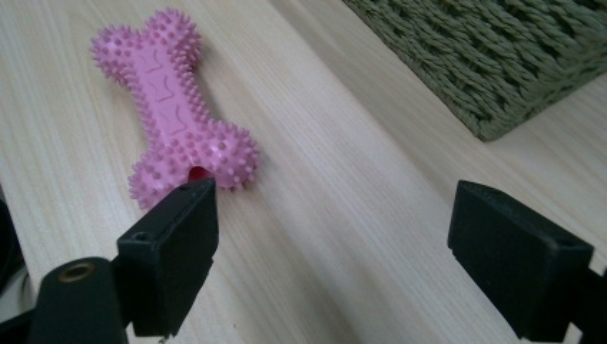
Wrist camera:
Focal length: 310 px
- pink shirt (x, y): can't see any pink shirt
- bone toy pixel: (175, 108)
